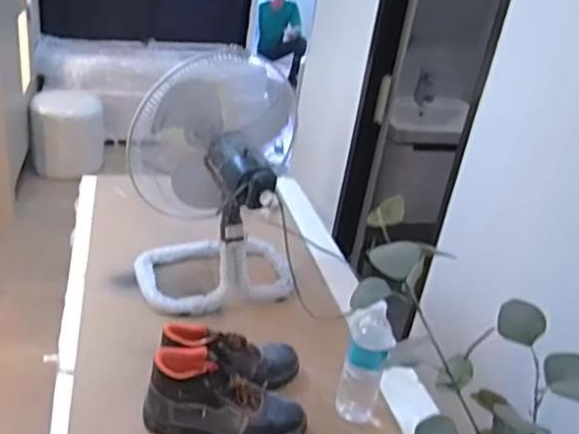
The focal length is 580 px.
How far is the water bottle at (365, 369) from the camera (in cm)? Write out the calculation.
Opposite edges: (380, 300), (357, 423)
Physical size ≈ 23.2 cm
Apparent size = √((380 − 357)² + (423 − 300)²) = 125 px
Depth = focal length × physical size / apparent size = 580 × 23.2 / 125 = 107.6 cm
